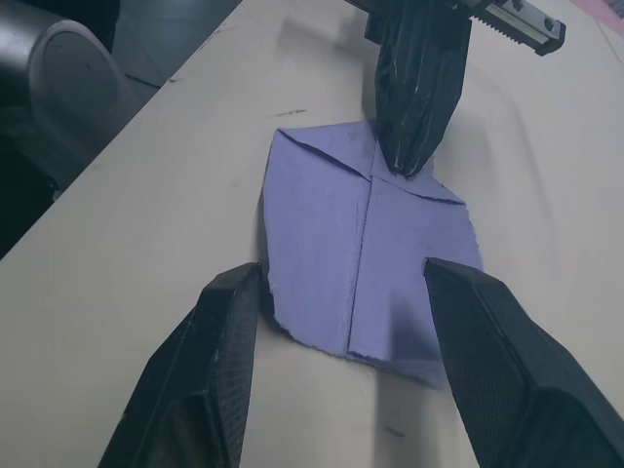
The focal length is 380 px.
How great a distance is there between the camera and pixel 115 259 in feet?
0.302

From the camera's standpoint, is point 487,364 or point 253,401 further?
point 253,401

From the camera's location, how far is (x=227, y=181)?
0.379 feet

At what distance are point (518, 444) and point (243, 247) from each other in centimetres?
7.5

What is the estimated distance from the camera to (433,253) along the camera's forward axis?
136 millimetres

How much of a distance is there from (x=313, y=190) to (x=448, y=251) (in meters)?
0.056

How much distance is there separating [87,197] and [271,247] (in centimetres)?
4.9

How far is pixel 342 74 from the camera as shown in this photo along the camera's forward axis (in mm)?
170

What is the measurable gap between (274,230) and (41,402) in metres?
0.066

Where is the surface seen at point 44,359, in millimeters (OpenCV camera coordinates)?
(-55, 26, 77)

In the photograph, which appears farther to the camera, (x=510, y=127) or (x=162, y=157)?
(x=510, y=127)

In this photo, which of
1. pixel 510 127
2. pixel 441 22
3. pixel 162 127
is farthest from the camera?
pixel 510 127

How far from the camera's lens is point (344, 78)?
0.553 ft

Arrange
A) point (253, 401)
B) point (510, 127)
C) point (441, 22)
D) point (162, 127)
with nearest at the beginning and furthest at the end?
point (253, 401), point (162, 127), point (441, 22), point (510, 127)

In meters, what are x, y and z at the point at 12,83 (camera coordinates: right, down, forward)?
(-0.170, -0.084, 0.213)

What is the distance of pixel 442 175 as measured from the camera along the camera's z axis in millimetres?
169

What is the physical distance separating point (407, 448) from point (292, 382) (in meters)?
0.036

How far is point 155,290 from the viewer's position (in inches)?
3.65

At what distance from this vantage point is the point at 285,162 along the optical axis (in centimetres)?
12.7

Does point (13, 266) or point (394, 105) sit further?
point (394, 105)

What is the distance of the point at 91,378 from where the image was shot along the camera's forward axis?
0.079 metres

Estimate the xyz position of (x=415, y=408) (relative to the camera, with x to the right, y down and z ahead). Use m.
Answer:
(0.029, 0.049, 0.105)

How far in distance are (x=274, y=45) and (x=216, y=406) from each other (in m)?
0.146
